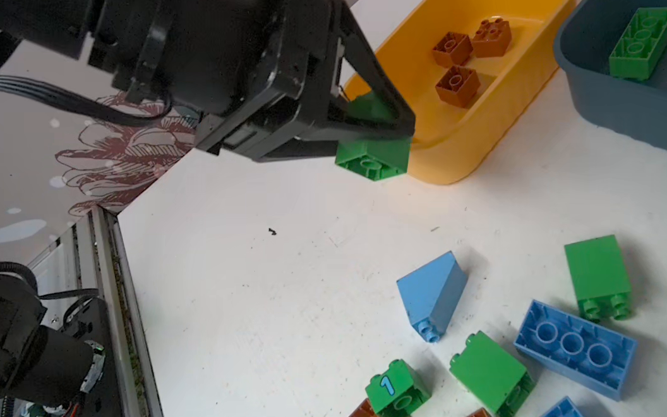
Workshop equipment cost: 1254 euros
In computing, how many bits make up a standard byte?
Eight bits
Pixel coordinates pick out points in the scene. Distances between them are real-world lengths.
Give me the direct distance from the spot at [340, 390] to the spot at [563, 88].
32.0 cm
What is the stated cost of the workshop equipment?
The workshop equipment costs 1254 euros.
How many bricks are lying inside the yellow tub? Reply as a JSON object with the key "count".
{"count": 3}
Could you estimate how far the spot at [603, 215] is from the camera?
28.8 cm
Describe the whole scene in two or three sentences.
A black robotic gripper holds a green toy brick above a white table. Green and blue toy bricks lie scattered on the table, with a few brown ones partly in view at the bottom edge. A yellow tub and a dark blue-grey tub, both with bricks inside, stand at the top of the view.
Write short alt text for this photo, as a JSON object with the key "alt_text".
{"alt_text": "A black gripper holding a toy brick over a white table with scattered bricks and sorting tubs"}
